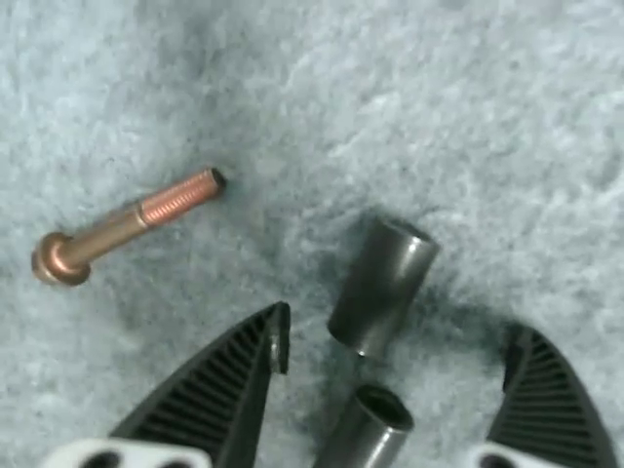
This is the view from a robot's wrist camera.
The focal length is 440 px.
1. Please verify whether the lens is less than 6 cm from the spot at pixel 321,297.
No
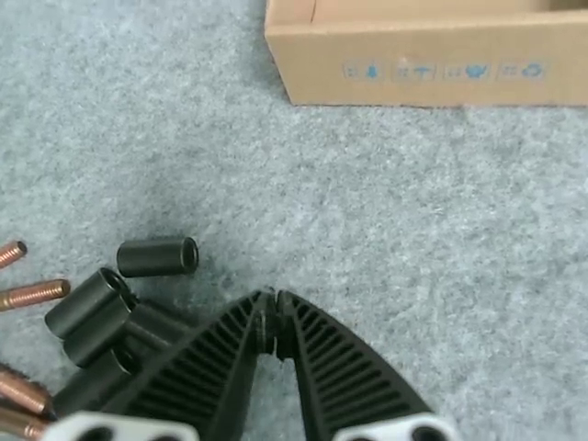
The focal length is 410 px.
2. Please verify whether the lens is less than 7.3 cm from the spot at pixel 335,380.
No
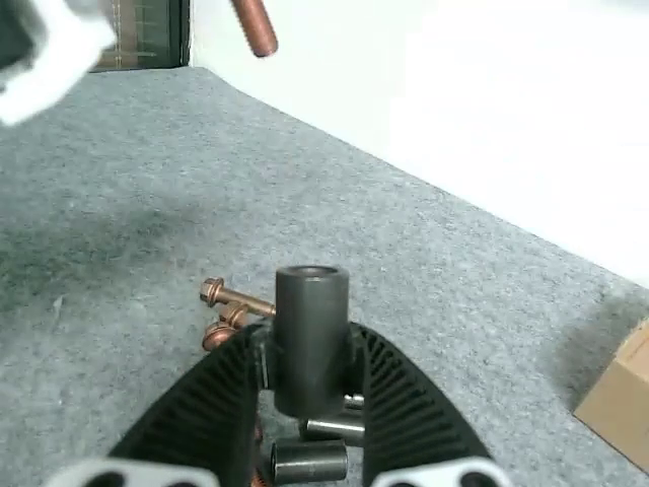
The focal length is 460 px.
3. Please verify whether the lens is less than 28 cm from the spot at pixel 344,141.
No
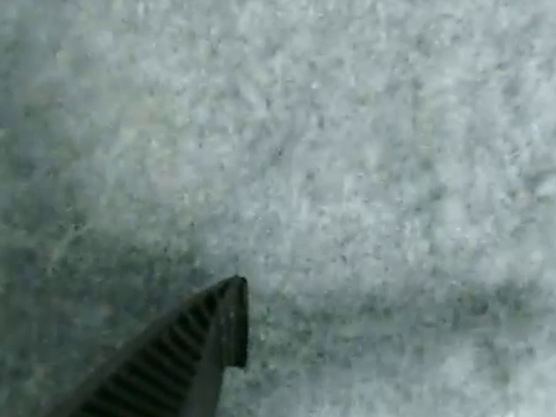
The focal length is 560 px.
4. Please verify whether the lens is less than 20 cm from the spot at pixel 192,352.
Yes
